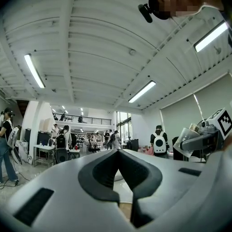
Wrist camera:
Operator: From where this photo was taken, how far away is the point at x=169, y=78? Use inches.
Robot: 67.1 inches.
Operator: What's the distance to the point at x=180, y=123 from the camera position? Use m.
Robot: 2.296 meters.
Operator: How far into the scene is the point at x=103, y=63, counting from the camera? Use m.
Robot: 1.402 meters.
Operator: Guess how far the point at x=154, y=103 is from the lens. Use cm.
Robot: 332.6 centimeters.
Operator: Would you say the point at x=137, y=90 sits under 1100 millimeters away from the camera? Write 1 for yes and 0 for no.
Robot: 0
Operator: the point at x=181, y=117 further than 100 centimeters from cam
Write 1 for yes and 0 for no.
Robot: 1
